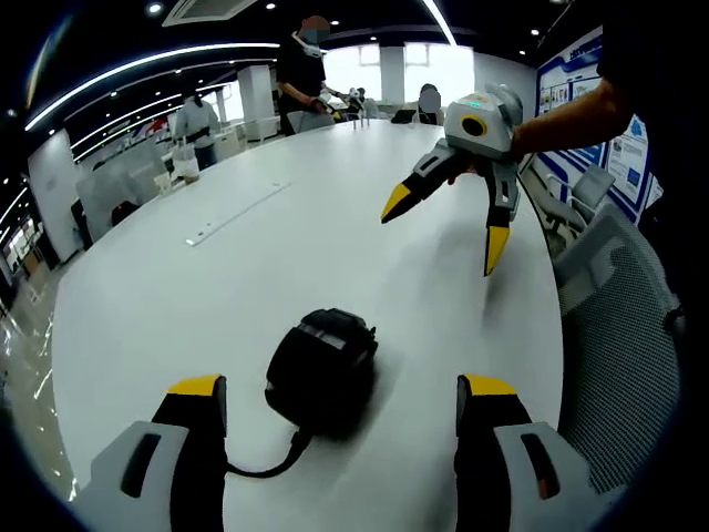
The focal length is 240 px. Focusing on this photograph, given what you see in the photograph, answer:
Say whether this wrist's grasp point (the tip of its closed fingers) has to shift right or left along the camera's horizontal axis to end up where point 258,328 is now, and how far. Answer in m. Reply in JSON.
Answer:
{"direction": "left", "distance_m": 0.102}

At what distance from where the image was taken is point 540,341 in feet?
0.64

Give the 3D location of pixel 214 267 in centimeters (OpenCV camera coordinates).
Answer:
(-20.7, -0.4, 31.8)

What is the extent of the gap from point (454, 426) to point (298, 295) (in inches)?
8.57

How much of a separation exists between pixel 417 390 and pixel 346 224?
281 mm

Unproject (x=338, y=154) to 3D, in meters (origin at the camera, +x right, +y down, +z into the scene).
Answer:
(-0.038, -0.406, 0.754)

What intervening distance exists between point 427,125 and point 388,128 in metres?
0.45

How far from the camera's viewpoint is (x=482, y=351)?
0.660 ft

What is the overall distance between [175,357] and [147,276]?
0.22m

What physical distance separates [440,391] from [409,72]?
20.187ft

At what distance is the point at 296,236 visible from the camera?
36.6cm

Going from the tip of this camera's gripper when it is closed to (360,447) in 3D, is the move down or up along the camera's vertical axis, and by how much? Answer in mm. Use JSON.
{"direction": "down", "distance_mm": 82}

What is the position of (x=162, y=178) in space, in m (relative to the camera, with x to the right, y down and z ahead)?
(-0.678, -0.330, 0.600)

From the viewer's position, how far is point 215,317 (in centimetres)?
24.8

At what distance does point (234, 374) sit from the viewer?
0.641 ft

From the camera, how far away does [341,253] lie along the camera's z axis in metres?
0.33

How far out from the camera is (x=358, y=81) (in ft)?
15.02

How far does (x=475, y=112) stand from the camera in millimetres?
158

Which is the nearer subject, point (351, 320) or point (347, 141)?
point (351, 320)

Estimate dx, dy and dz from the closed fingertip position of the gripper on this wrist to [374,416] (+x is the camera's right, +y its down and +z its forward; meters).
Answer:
(0.018, 0.063, 0.052)

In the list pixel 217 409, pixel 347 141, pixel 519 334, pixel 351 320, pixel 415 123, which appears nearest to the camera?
pixel 217 409

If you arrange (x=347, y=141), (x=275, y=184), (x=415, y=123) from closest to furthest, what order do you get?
(x=275, y=184)
(x=347, y=141)
(x=415, y=123)

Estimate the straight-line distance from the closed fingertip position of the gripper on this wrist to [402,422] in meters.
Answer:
0.09

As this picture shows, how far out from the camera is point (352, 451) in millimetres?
145

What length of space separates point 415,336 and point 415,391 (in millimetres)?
59

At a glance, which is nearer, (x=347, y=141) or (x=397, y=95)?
(x=347, y=141)

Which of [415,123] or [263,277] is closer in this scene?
[263,277]
